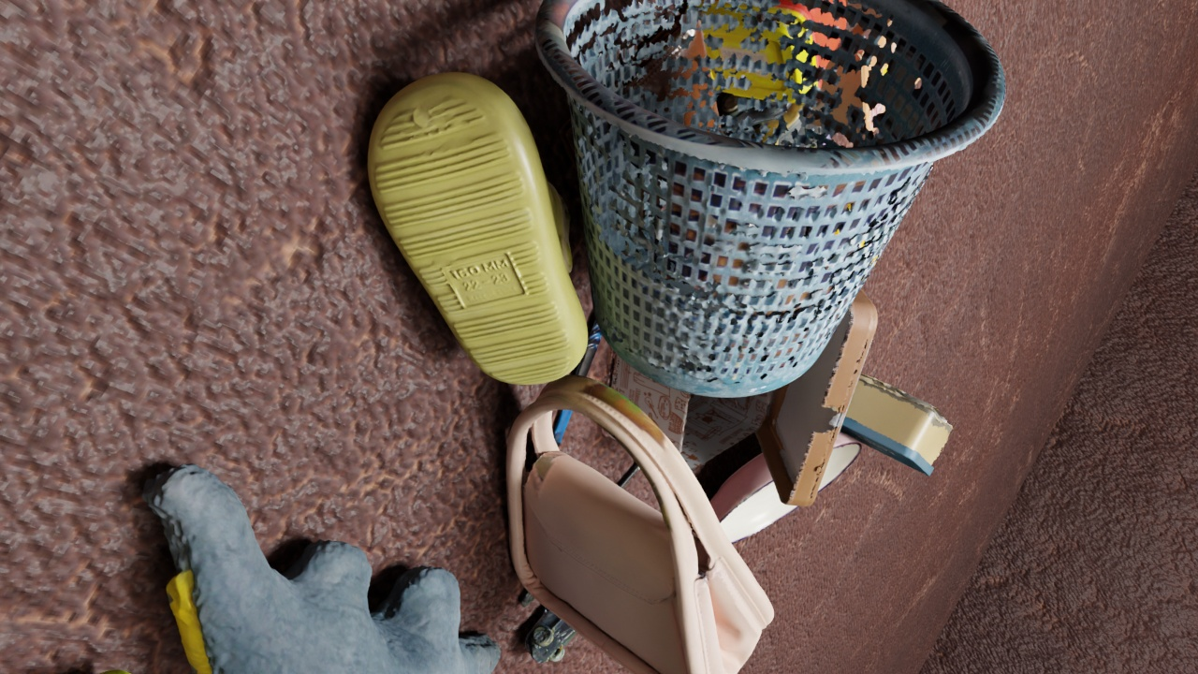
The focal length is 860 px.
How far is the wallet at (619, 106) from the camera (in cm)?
57.4
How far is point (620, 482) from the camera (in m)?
0.727
